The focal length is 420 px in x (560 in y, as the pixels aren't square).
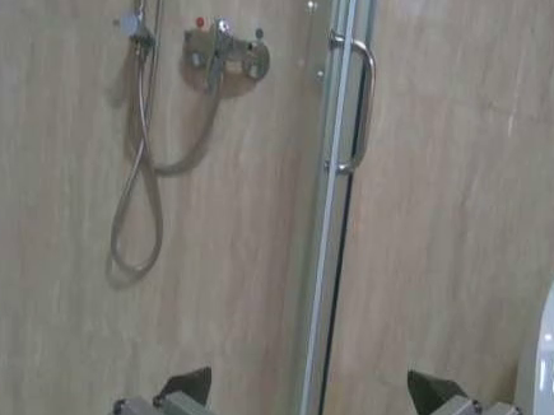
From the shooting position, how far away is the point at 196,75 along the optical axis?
1.051 metres

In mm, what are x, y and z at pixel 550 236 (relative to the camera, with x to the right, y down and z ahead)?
(740, 58, 1088)

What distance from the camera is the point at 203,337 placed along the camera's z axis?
1072 mm

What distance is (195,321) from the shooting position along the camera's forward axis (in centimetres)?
107.0

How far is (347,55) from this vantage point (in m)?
0.658

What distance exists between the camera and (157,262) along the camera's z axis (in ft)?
3.488

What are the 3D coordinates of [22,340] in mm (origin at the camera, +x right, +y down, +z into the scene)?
(-644, 254, 1058)

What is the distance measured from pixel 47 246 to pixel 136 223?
0.226 m

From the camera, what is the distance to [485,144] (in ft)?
3.528

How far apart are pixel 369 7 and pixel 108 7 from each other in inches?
26.38

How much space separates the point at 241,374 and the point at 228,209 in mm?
327

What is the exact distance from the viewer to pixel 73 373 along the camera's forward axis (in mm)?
1066

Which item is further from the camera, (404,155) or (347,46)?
(404,155)

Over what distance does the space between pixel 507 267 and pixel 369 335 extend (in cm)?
39.5

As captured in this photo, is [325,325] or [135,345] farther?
[135,345]

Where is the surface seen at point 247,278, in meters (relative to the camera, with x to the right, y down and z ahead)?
(-0.072, 0.136, 1.069)

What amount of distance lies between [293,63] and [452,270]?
22.95 inches

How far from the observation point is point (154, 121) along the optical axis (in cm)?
105.1

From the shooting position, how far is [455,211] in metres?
1.081

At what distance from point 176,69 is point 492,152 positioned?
32.46 inches
